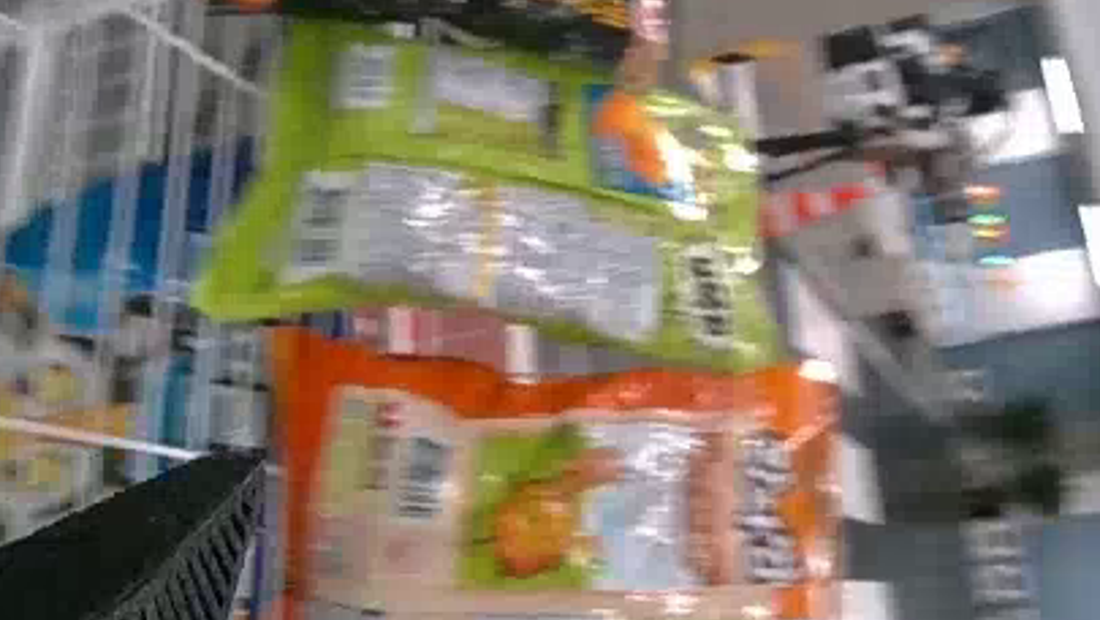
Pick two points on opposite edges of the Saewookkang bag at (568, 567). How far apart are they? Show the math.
True size ~ 21.1 cm
Opposite edges: (287, 547), (836, 588)
Size in pixels = sqrt((836 - 287)**2 + (588 - 547)**2) = 551 px
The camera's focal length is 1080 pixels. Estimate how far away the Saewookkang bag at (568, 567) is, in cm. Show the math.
Depth = focal length * true size / size in pixels = 1080 * 21.1 / 551 = 41.4 cm
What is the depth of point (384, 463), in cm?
40.3
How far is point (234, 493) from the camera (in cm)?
15.0
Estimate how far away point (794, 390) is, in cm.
44.1
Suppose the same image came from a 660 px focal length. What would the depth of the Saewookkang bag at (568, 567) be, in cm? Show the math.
Depth = focal length * true size / size in pixels = 660 * 21.1 / 551 = 25.3 cm
